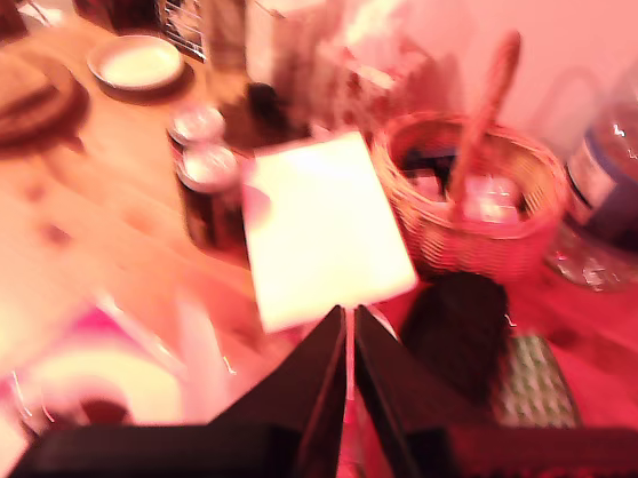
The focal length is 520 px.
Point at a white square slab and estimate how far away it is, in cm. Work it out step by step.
Position in the image: (321, 228)
Edges: (247, 247), (388, 206)
Apparent size = √((388 − 247)² + (247 − 206)²) = 147 px
True size ≈ 15.3 cm
Depth = focal length × true size / apparent size = 520 × 15.3 / 147 = 54.1 cm
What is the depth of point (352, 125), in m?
0.695
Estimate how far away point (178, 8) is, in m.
0.781
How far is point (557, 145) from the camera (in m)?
0.679
